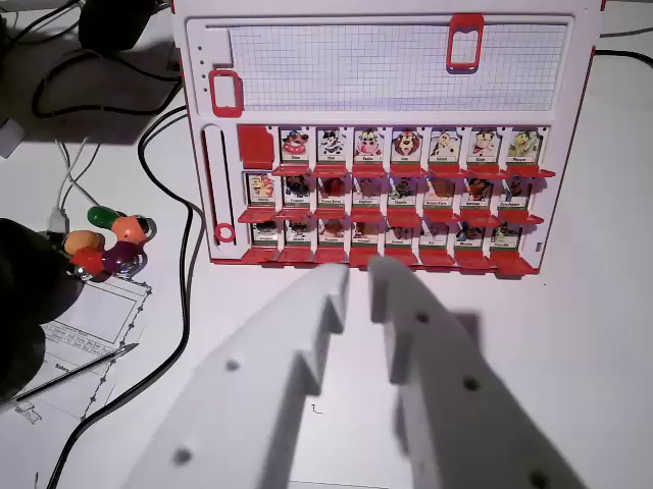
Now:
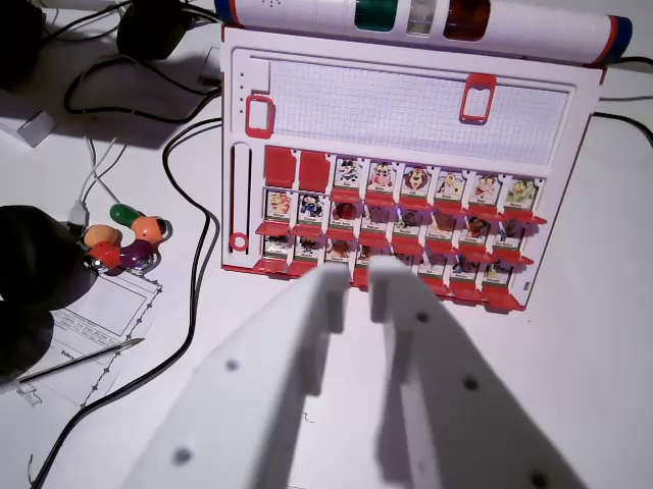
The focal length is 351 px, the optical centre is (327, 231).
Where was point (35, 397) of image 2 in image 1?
[34, 414]
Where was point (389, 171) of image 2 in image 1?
[376, 138]
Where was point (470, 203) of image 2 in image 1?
[469, 163]
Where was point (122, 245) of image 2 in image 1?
[106, 248]
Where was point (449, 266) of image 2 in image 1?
[452, 234]
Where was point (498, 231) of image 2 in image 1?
[502, 191]
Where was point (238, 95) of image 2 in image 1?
[199, 72]
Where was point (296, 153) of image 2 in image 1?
[272, 129]
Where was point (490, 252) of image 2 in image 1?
[495, 214]
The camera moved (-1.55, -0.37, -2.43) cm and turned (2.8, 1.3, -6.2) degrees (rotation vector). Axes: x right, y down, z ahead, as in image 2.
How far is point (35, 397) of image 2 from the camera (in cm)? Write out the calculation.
Match in image 1: (34, 414)
Lens distortion: small
Without the rotation = (34, 414) rotated by (-2.8, -1.3, 6.2) degrees = (-8, 405)
Disparity in x = -8 - 35 = -43 px
Pixels from centre = -8 - 327 = -335 px
Depth = (focal length * move right - pixels from centre * move ahead) / disparity = (351 * (-1.55) - (-335) * (-2.43)) / (-43) = (-544.05 - 814.05) / (-43) = -1358.1 / (-43) = 31.6 cm
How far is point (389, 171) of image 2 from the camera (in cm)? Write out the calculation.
Match in image 1: (376, 138)
Lens distortion: small
Without the rotation = (376, 138) rotated by (-2.8, -1.3, 6.2) degrees = (376, 162)
Disparity in x = 376 - 389 = -13 px
Pixels from centre = 376 - 327 = 49 px
Depth = (focal length * move right - pixels from centre * move ahead) / disparity = (351 * (-1.55) - 49 * (-2.43)) / (-13) = (-544.05 - (-119.07)) / (-13) = -424.98 / (-13) = 32.7 cm
